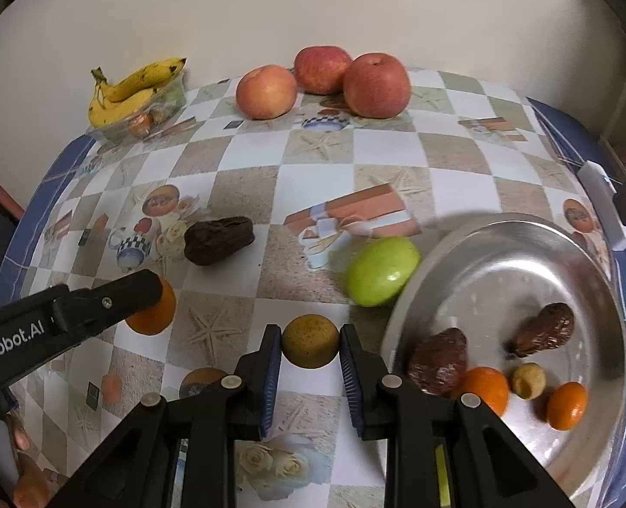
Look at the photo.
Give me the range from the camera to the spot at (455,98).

Around 27.5 cm.

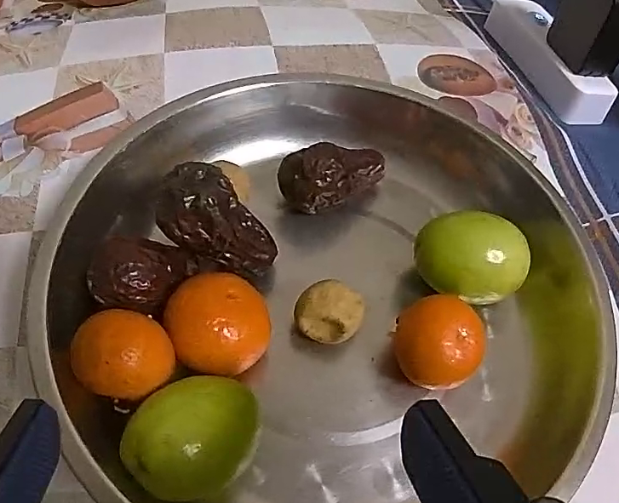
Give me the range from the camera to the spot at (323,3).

Around 35.5 cm.

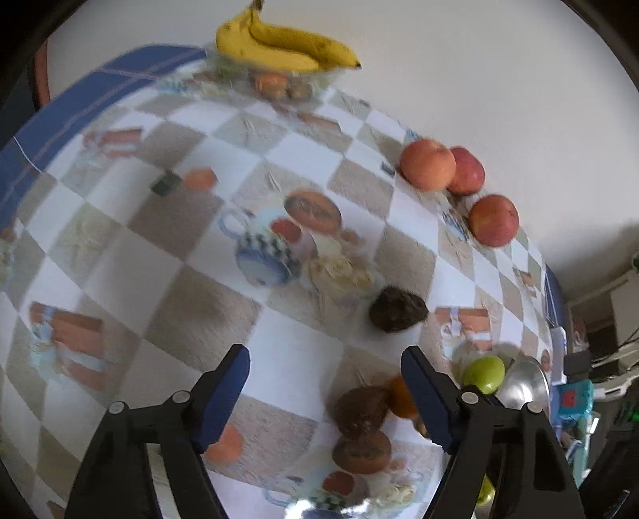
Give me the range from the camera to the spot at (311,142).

Around 23.8 cm.

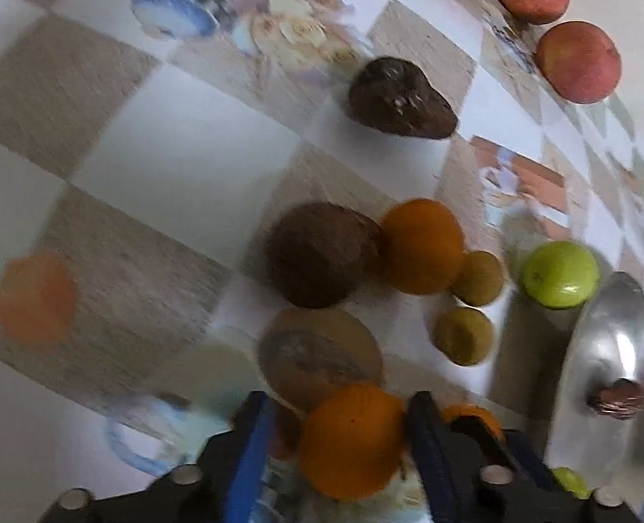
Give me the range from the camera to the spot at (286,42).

Around 15.7 cm.

